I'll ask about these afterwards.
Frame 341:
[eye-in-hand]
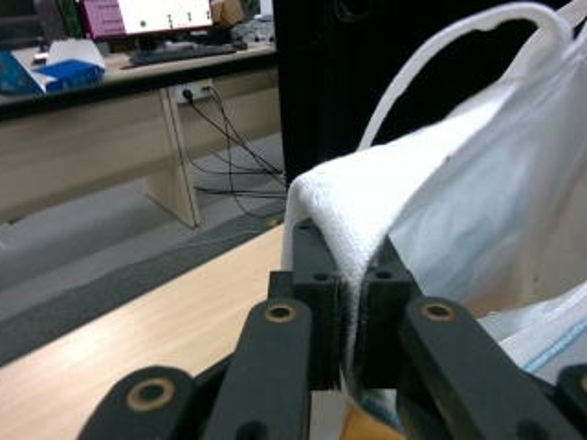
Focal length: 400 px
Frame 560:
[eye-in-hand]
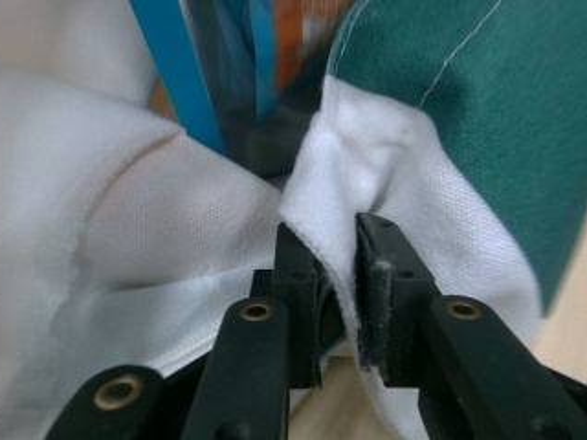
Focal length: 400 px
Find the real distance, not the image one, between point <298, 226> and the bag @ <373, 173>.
0.1ft
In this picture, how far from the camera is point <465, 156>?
0.4ft
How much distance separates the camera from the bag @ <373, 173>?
0.4ft
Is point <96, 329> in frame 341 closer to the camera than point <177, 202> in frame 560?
no
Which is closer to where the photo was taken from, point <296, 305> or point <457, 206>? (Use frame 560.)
point <296, 305>
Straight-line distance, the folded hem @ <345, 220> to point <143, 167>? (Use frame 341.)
5.6ft
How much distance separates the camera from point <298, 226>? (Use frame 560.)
0.3ft
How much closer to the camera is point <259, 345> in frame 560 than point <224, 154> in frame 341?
8.4ft
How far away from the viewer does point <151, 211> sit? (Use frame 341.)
6.9ft
